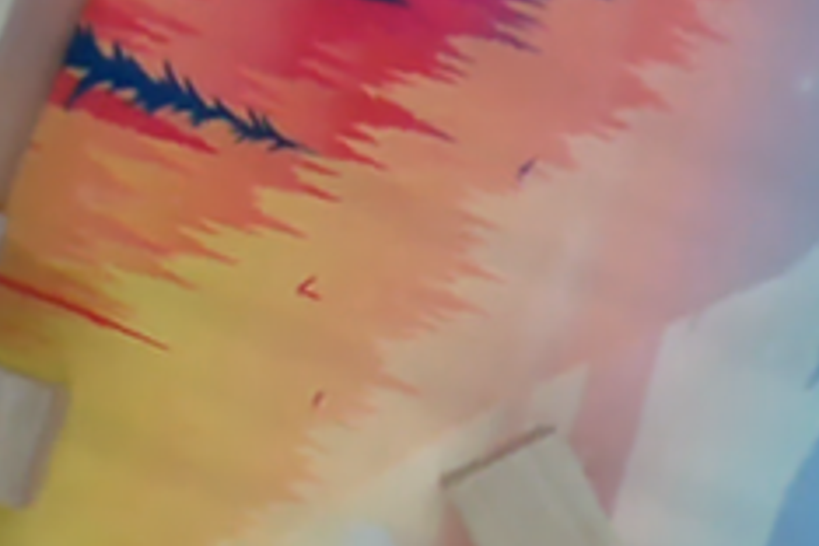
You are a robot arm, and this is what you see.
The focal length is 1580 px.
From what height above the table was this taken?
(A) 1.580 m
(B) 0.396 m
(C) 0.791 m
B
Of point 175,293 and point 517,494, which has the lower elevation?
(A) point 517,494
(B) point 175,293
B
